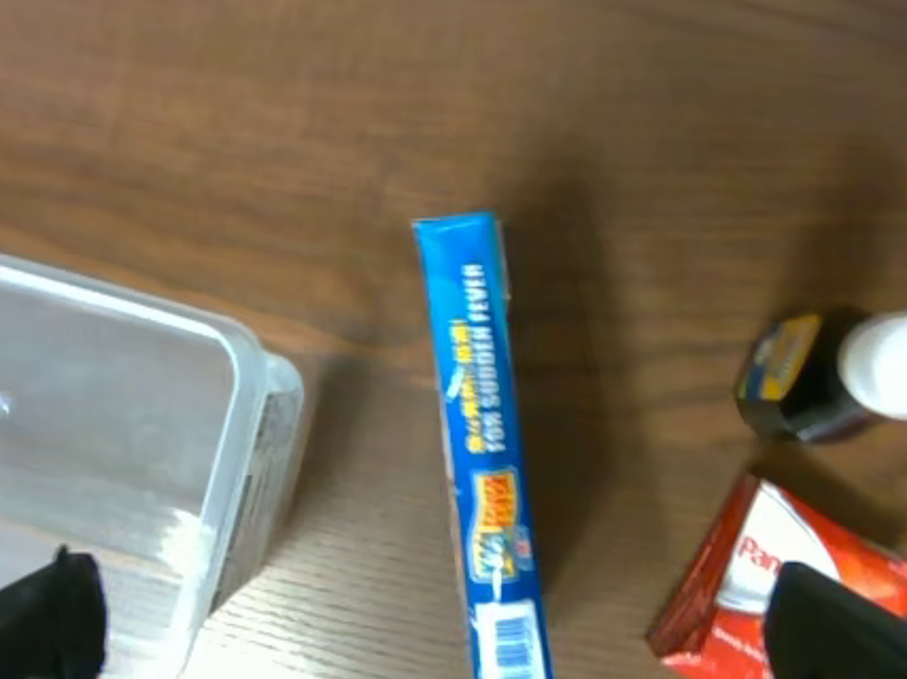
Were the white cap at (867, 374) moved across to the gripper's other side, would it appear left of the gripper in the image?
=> yes
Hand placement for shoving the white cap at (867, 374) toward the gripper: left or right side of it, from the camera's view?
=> right
